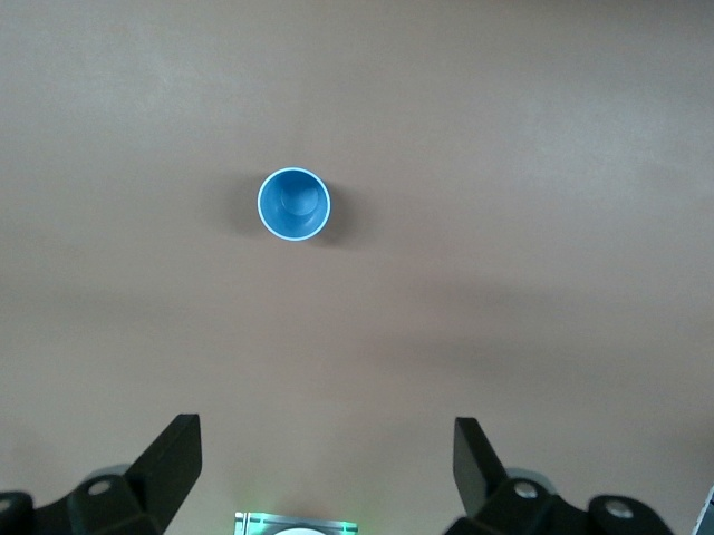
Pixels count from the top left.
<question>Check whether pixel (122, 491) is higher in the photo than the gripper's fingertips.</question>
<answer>No.</answer>
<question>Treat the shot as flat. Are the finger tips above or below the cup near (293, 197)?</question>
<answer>In the shot, the finger tips are below the cup near (293, 197).</answer>
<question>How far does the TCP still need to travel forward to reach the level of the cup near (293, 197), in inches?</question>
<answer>16.4 inches from the fingertips.</answer>
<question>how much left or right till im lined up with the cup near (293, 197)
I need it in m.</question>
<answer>0.071 meters left to line up with the cup near (293, 197).</answer>
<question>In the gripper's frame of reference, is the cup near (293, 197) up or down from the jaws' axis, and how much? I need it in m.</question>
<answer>The TCP, moving up or down in the tool frame to center on the cup near (293, 197), needs to go 0.106 meters up.</answer>
